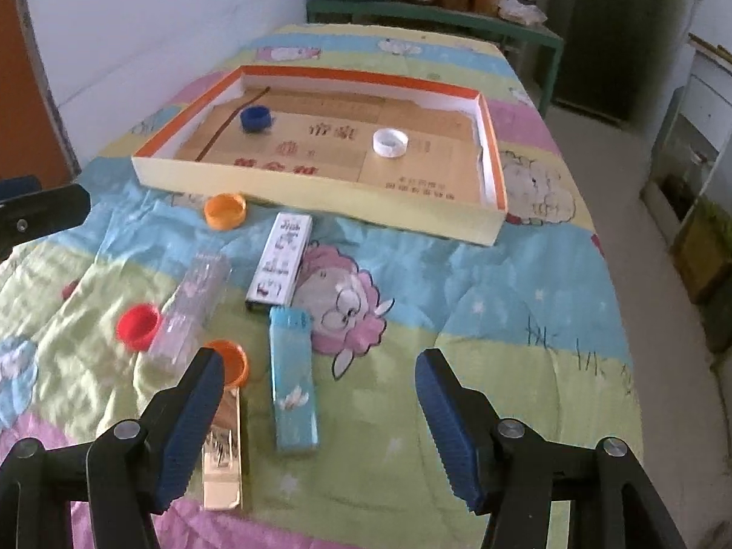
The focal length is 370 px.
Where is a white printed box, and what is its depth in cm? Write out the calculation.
Position in the image: (281, 255)
Edges: (261, 255), (299, 266)
Size in the image = √((299 − 261)² + (266 − 255)²) = 40 px
True size ≈ 2.5 cm
Depth = focal length × true size ÷ size in the image = 370 × 2.5 ÷ 40 = 23.1 cm
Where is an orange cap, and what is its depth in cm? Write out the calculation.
Position in the image: (226, 210)
Edges: (203, 212), (247, 212)
Size in the image = 247 − 203 = 44 px
True size ≈ 3.3 cm
Depth = focal length × true size ÷ size in the image = 370 × 3.3 ÷ 44 = 27.8 cm
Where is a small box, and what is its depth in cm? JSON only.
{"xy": [224, 454], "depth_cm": 14.4}
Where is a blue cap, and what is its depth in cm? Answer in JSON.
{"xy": [256, 118], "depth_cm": 35.7}
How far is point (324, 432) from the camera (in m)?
0.17
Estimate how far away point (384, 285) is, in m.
0.23
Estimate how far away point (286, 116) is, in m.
0.36
